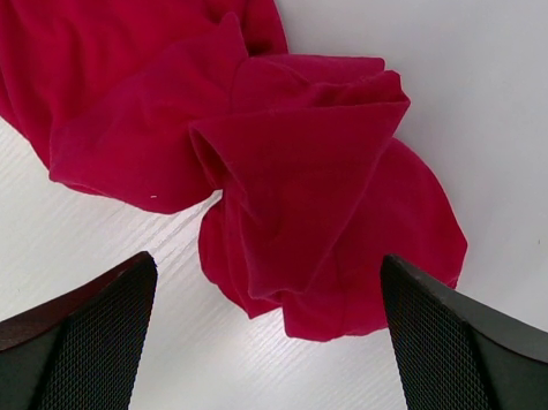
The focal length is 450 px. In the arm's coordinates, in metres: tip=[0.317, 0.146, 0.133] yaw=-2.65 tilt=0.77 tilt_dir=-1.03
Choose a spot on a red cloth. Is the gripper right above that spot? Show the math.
Red cloth: at (129, 48)
Spot straight below the gripper: (268, 249)
Offset right in the image ≈ -0.084 m
Offset up in the image ≈ 0.095 m
Image right, in the arm's axes = (cos(yaw), sin(yaw)) = (cos(-2.65), sin(-2.65)) = (-0.882, -0.472)
Image up, in the arm's axes = (-sin(yaw), cos(yaw)) = (0.472, -0.882)
Move = offset right · image right + offset up · image up = -0.084 · (-0.882, -0.472) + 0.095 · (0.472, -0.882) = (0.119, -0.044) m
Target = tip + move = (0.317, 0.146) + (0.119, -0.044) = (0.436, 0.102) m
Distance to move = √(0.119² + (-0.044)²) = 0.127 m
Lined up (within 0.02 m)? 0.127 ≥ 0.02, so no
